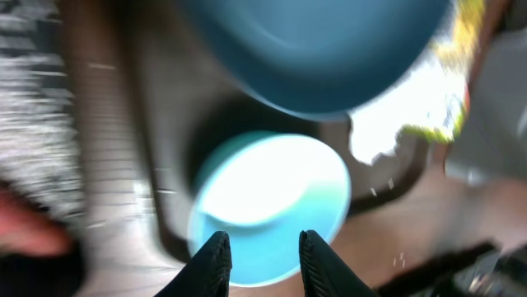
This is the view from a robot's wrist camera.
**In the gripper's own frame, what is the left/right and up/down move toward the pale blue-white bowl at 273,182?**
right by 8 millimetres and down by 55 millimetres

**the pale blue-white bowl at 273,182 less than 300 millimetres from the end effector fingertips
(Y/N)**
Y

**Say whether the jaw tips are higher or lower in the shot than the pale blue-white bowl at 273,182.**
lower

